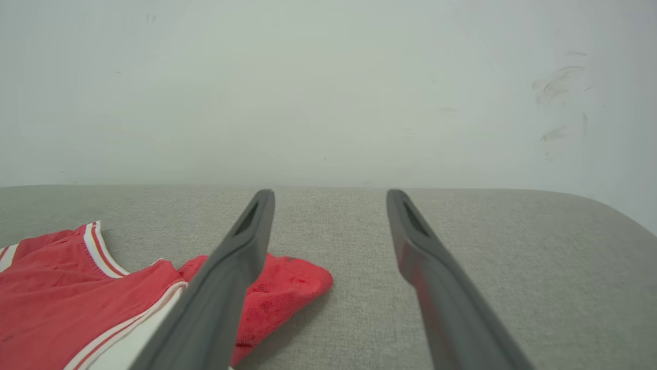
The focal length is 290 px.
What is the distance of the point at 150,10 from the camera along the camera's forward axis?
1.637ft

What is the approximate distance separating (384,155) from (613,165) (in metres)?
0.442

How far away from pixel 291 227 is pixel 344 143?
0.981 ft

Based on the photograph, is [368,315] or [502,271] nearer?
[368,315]

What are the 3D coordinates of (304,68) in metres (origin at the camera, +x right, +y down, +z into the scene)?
(-0.044, -0.213, 0.517)

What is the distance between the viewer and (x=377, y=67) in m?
0.503

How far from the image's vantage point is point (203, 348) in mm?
61

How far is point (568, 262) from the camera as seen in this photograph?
0.863 feet

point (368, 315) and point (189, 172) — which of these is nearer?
point (368, 315)

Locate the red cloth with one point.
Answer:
(45,301)

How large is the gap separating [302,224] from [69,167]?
0.724 m

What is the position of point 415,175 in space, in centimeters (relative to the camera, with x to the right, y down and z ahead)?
(18.1, -1.9, 59.0)

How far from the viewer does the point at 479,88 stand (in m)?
0.498

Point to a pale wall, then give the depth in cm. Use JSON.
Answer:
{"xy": [329, 79], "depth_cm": 52.1}

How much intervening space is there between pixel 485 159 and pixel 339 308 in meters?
0.471

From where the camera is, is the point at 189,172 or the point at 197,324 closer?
the point at 197,324

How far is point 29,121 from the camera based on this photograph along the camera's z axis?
63.7 cm

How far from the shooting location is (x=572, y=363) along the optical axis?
0.181 meters

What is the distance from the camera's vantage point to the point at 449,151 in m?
0.557
